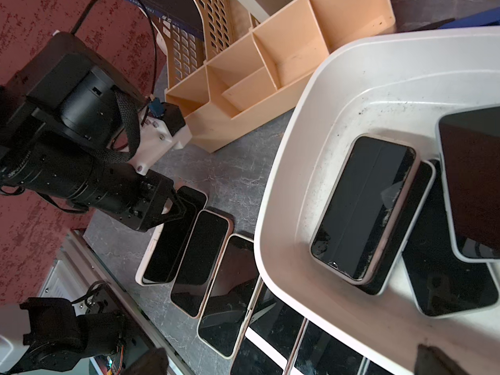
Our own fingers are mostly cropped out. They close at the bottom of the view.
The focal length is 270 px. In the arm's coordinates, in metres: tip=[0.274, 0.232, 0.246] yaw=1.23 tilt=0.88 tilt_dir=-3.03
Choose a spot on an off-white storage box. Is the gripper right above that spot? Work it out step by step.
Off-white storage box: pixel (287, 144)
Spot straight below the gripper: (383, 326)
Gap right in the image ≈ -0.081 m
Gap up in the image ≈ 0.183 m
Image right, in the arm's axes = (cos(yaw), sin(yaw)) = (cos(1.23), sin(1.23)) = (0.334, 0.942)
Image up, in the arm's axes = (-sin(yaw), cos(yaw)) = (-0.942, 0.334)
Move = gap right × image right + gap up × image up = -0.081 × (0.334, 0.942) + 0.183 × (-0.942, 0.334) = (-0.199, -0.015) m
New position = tip + move = (0.274, 0.232) + (-0.199, -0.015) = (0.075, 0.217) m
Distance to move = √((-0.199)² + (-0.015)²) = 0.200 m
Lined up (within 0.02 m)? 0.200 ≥ 0.02, so no
